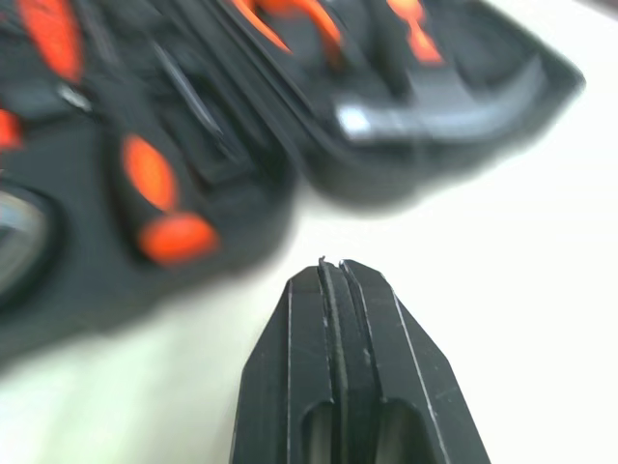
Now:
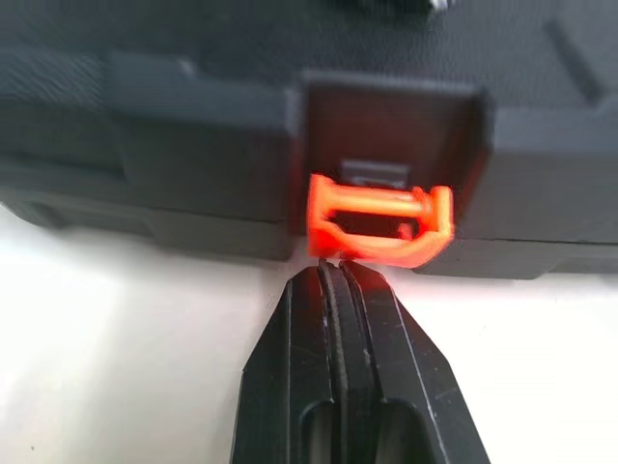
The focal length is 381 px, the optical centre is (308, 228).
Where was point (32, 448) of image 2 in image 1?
out of view
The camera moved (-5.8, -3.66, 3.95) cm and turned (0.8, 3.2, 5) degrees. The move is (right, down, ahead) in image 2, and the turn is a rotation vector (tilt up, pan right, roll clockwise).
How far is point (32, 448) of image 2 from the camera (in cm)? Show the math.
In image 1: out of view, so can't triangulate
Depth by eye ≈ 8.7 cm
